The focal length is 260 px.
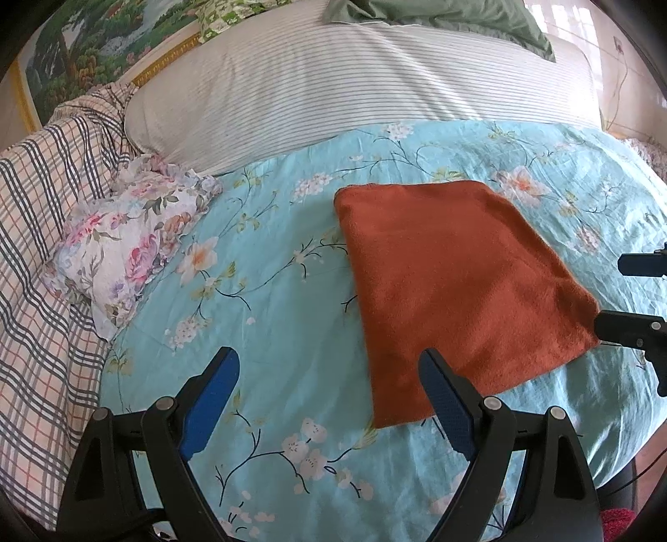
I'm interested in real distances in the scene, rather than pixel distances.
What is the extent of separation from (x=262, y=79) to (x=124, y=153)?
16.73 inches

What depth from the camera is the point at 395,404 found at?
0.596ft

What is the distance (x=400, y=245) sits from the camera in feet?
0.90

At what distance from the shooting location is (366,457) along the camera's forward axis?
0.17 meters

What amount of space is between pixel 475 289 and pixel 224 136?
595 mm

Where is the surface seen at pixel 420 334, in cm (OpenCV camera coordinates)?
(7.7, 4.6, 20.4)

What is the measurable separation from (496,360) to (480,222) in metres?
0.18

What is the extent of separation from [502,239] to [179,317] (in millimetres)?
451

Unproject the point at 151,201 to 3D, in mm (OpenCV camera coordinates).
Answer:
(-390, -172, 448)

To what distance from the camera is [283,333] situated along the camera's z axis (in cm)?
28.3

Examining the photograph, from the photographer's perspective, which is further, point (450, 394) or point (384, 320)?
point (384, 320)

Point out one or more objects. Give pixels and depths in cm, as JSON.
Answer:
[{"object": "turquoise floral sheet", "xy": [271, 325], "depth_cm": 29.4}]

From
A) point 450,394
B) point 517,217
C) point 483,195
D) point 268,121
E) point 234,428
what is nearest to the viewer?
point 450,394

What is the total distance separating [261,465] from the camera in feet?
0.61

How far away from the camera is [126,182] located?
0.47 meters

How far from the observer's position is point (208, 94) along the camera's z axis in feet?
1.38

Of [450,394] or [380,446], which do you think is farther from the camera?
[380,446]

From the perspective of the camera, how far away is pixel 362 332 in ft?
0.84
